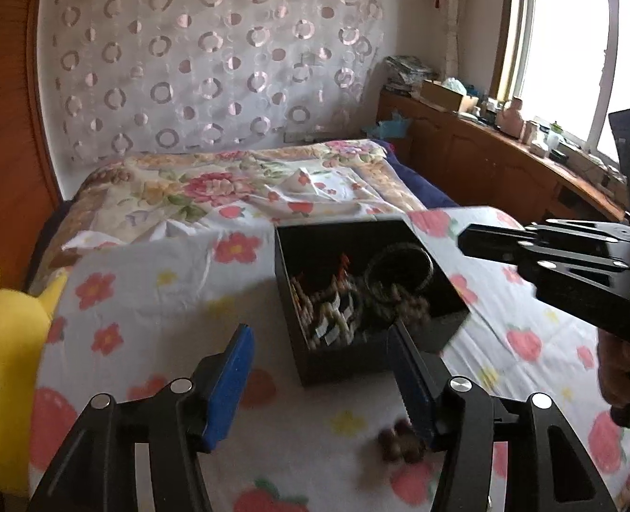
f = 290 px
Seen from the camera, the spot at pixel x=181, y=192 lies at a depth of 921mm.
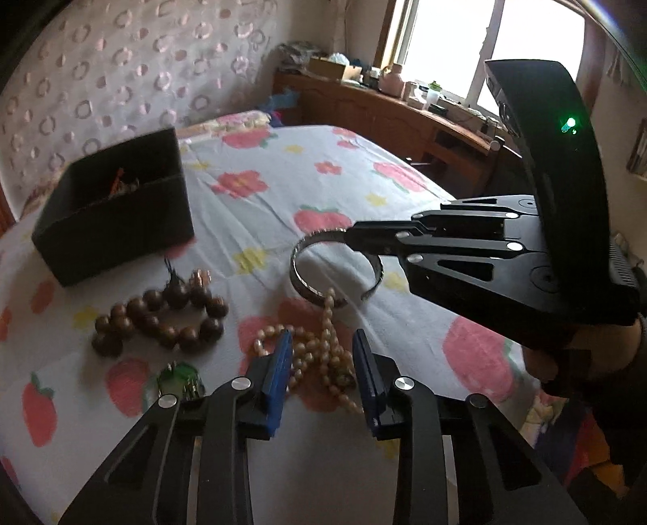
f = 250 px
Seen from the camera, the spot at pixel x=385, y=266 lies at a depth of 187mm.
